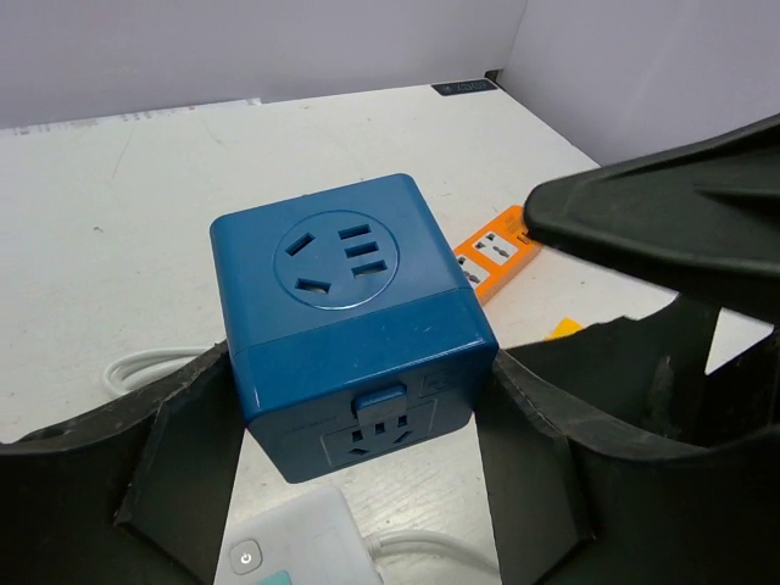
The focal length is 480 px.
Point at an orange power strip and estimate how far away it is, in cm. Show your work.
Position in the image: (496, 252)
Edges: (481, 229), (515, 274)
Size in pixels = √((515 − 481)² + (274 − 229)²) = 56 px
True size ≈ 5.4 cm
Distance from the camera = focal length × true size ÷ size in pixels = 480 × 5.4 ÷ 56 = 46.3 cm
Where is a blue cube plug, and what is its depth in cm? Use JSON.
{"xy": [361, 341], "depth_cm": 10.7}
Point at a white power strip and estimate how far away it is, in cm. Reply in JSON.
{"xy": [305, 541], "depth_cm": 26.1}
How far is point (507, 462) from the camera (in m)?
0.108
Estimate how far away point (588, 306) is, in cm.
45.6
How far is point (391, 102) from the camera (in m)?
0.657
